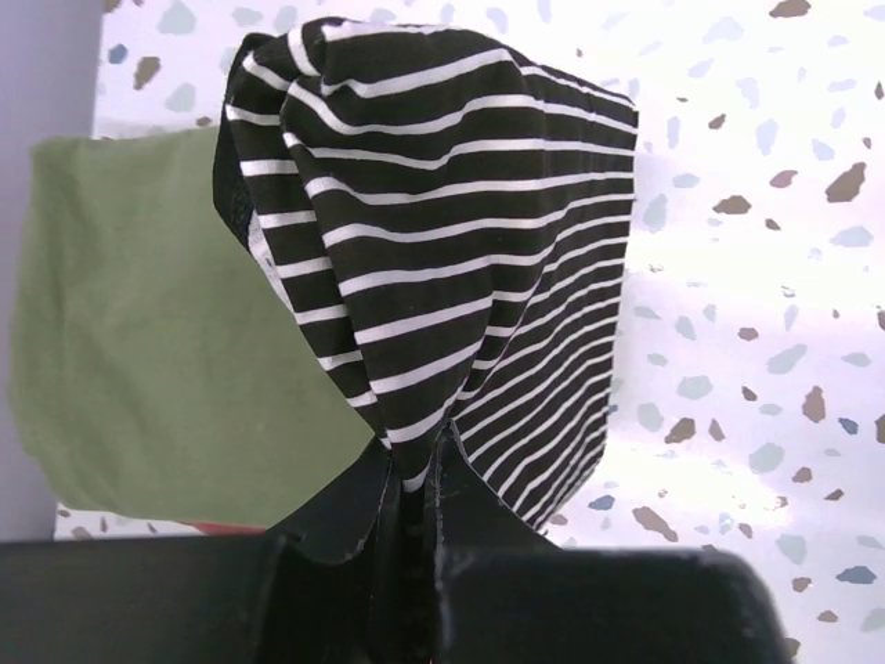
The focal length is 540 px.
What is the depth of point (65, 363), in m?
0.300
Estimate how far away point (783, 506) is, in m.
0.314
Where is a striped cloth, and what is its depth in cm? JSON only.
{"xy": [429, 194], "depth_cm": 12.0}
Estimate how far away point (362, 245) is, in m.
0.109
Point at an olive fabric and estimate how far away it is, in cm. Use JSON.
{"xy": [170, 393], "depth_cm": 29.5}
